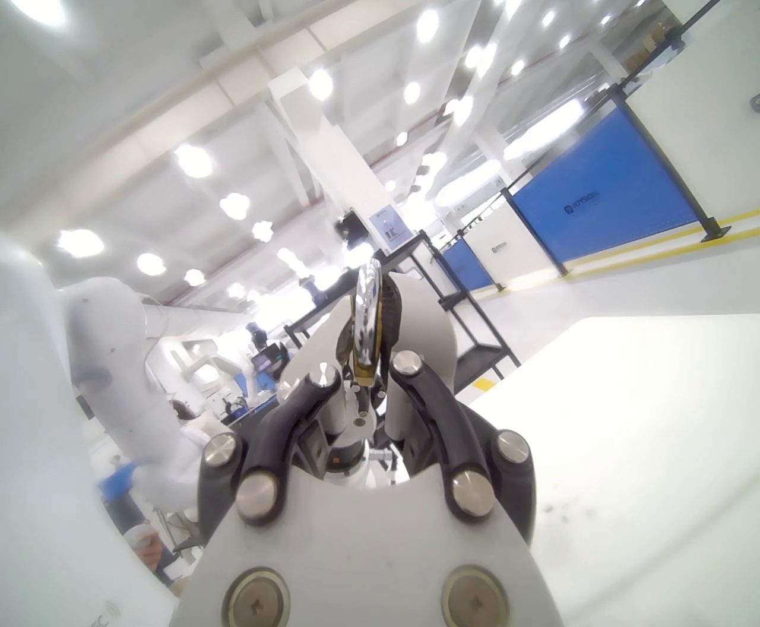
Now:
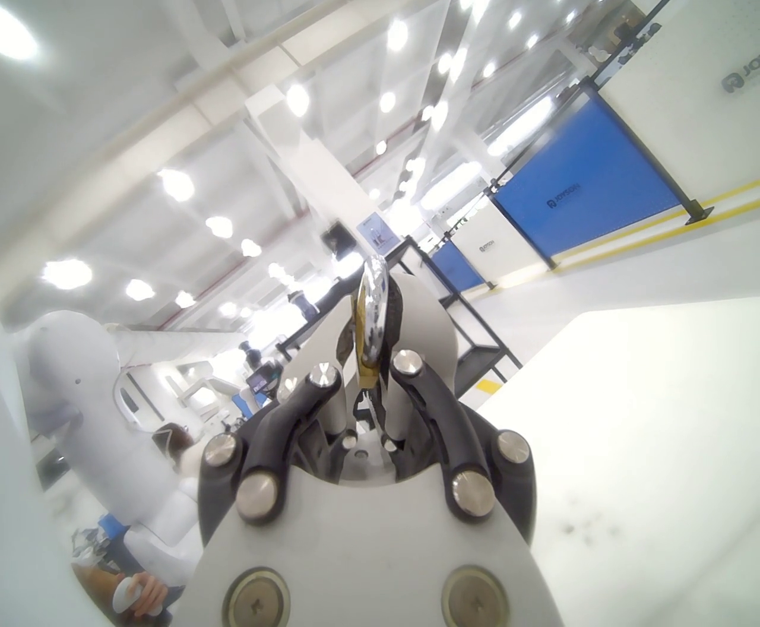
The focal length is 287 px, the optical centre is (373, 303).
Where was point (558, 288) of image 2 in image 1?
[567, 294]
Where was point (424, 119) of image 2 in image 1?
[446, 113]
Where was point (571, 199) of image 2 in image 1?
[588, 206]
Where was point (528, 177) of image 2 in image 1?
[547, 180]
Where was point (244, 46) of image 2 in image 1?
[272, 27]
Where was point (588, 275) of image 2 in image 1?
[598, 284]
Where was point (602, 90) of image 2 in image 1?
[630, 99]
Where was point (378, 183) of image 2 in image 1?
[395, 175]
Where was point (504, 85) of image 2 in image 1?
[532, 84]
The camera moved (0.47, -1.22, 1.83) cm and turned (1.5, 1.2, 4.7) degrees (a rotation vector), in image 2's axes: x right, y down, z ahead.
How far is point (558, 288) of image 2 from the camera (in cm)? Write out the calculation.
Match in image 1: (567, 294)
Lens distortion: small
Without the rotation = (567, 294) rotated by (-1.5, -1.2, -4.7) degrees = (557, 286)
Disparity in y = 286 - 288 = -2 px, too small to triangulate
Estimated depth ≈ 260.2 cm
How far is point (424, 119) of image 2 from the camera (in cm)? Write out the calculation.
Match in image 1: (446, 113)
Lens distortion: small
Without the rotation = (446, 113) rotated by (-1.5, -1.2, -4.7) degrees = (423, 119)
Disparity in x = 423 - 424 = -1 px, too small to triangulate
Estimated depth ≈ 442.7 cm
